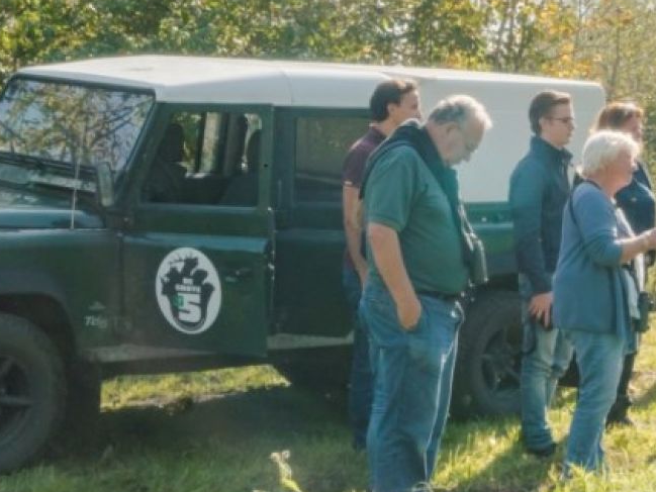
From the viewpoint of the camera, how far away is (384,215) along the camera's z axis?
621 centimetres

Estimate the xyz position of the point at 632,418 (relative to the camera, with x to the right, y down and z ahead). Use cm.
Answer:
(174, 99, 873)

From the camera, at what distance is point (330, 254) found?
829cm

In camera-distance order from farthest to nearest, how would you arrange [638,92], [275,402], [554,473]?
[638,92], [275,402], [554,473]

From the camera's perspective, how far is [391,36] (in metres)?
13.9

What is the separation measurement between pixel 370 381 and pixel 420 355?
5.44 ft

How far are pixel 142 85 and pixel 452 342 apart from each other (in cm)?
242

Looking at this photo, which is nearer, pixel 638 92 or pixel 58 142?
pixel 58 142

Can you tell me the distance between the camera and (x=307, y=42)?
12432mm

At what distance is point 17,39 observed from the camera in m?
11.1

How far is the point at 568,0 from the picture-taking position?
17302 millimetres

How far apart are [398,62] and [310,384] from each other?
486cm

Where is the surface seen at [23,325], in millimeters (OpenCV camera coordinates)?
(-1444, 379, 7537)

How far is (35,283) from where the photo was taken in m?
7.55

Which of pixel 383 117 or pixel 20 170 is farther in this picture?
pixel 20 170

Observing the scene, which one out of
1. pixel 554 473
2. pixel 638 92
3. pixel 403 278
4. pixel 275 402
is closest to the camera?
pixel 403 278

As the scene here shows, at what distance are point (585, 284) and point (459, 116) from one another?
3.59 ft

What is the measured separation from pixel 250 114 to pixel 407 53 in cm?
612

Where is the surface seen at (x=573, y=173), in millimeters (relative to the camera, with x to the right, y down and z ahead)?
(1295, -384, 8046)

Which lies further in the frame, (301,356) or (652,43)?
(652,43)

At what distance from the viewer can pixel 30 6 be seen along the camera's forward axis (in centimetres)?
1133

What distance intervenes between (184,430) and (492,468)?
6.42ft

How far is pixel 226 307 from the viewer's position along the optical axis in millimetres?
7867
